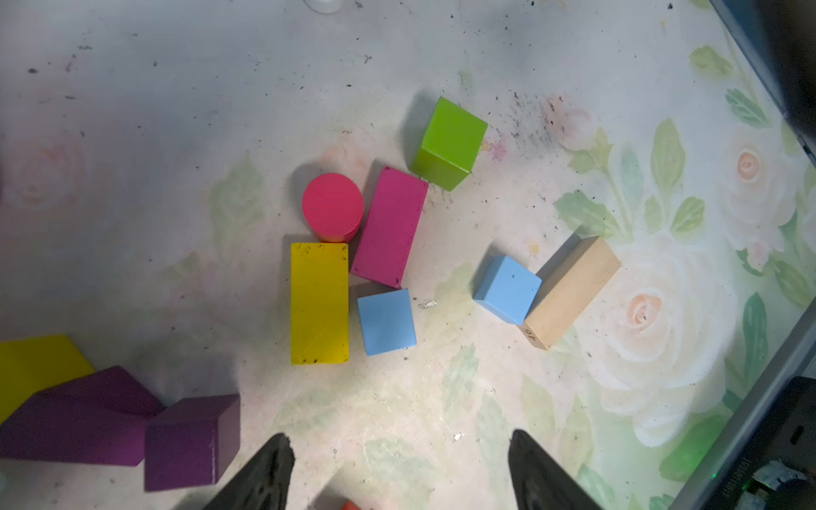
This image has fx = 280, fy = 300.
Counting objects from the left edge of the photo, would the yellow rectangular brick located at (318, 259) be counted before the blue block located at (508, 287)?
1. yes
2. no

1

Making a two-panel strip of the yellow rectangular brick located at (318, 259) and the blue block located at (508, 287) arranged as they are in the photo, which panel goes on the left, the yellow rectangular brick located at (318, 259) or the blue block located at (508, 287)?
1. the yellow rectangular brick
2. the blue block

1

